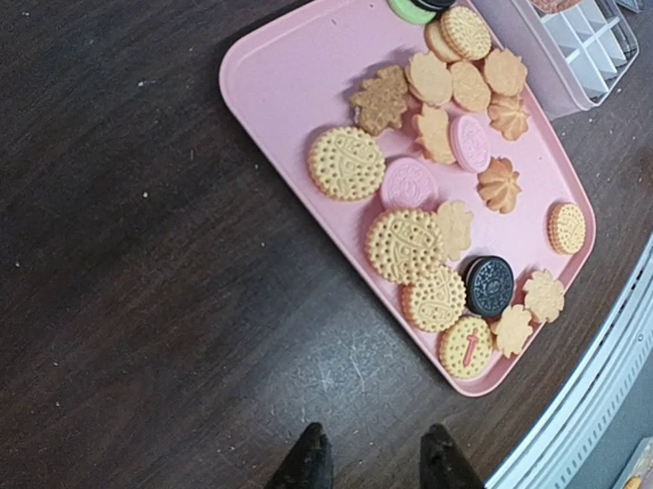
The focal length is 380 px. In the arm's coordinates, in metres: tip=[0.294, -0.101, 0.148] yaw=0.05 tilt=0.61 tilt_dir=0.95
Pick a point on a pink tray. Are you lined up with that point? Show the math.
Pink tray: pixel (290, 76)
Where the gripper would land if lowered straight down: (282, 340)
Gap right in the picture ≈ -0.001 m
Gap up in the picture ≈ 0.163 m
Picture right, in the arm's axes = (cos(yaw), sin(yaw)) = (cos(0.05), sin(0.05)) = (0.999, 0.050)
Picture up, in the arm's axes = (-sin(yaw), cos(yaw)) = (-0.050, 0.999)
Move = gap right × picture right + gap up × picture up = -0.001 × (0.999, 0.050) + 0.163 × (-0.050, 0.999) = (-0.009, 0.163) m
Goal = tip + move = (0.294, -0.101) + (-0.009, 0.163) = (0.285, 0.062) m
Distance to move = √((-0.009)² + 0.163²) = 0.163 m
Lined up (within 0.02 m)? 0.163 ≥ 0.02, so no
